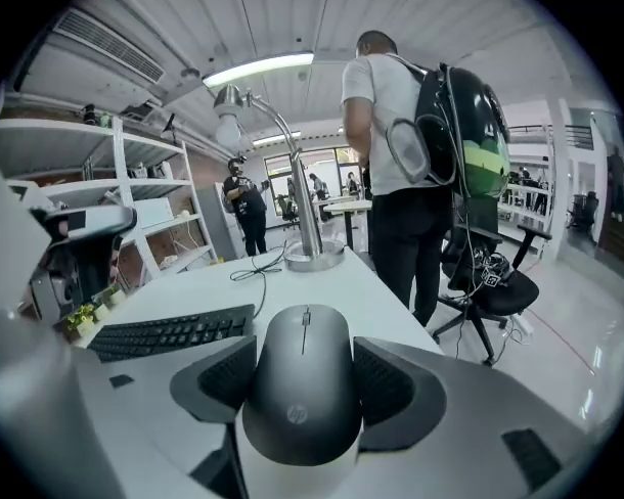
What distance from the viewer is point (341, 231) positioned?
3665mm

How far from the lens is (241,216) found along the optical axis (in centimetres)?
201.5

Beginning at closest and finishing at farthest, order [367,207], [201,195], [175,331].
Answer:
[175,331] → [367,207] → [201,195]

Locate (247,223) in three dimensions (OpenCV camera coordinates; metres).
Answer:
(-0.917, -0.378, 2.080)

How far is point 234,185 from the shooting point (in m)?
1.805

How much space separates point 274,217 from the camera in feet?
18.529

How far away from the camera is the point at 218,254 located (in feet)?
8.694

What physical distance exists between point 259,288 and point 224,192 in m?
2.058

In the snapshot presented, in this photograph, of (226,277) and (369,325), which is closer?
(369,325)

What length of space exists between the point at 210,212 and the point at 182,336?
2903 mm

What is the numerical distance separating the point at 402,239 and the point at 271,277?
0.492m

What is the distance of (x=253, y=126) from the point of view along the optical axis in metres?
3.027

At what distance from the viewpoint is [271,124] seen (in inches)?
121.94

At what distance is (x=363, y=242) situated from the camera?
2655 millimetres

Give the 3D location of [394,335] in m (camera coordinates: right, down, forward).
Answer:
(0.099, 0.101, 0.156)

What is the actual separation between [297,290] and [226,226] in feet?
9.201

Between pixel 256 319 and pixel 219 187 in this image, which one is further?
pixel 219 187

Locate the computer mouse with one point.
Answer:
[303,387]
